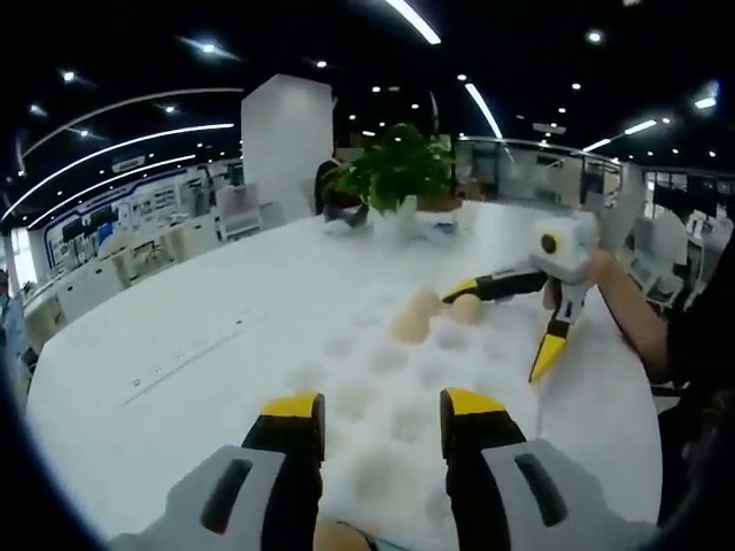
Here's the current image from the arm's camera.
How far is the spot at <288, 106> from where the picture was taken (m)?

2.51 m

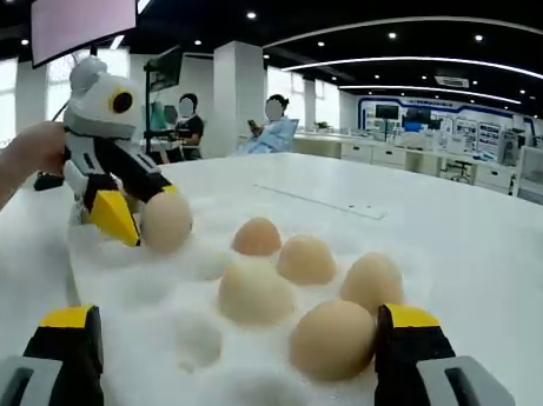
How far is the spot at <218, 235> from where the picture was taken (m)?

0.22 m

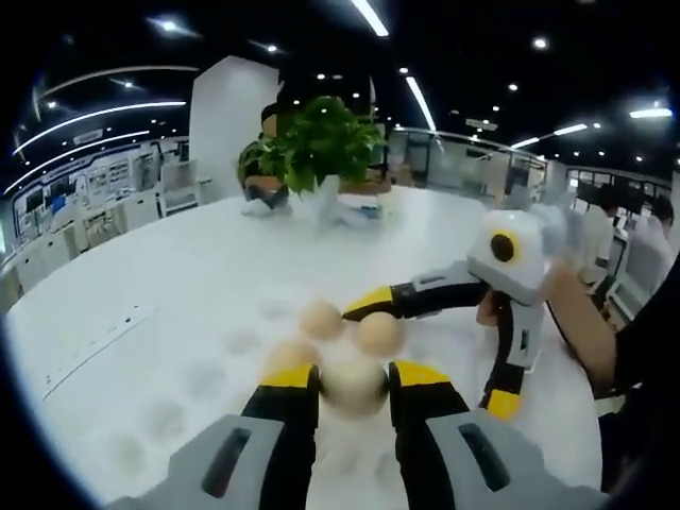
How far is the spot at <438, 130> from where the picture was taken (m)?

4.50 m

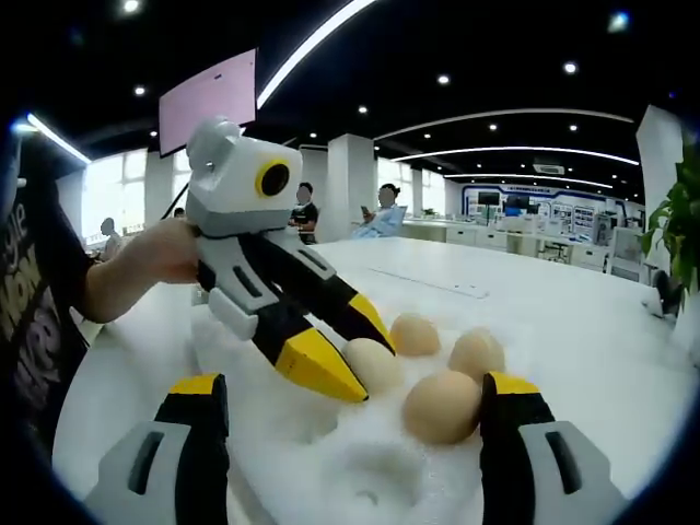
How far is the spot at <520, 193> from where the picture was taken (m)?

5.58 m

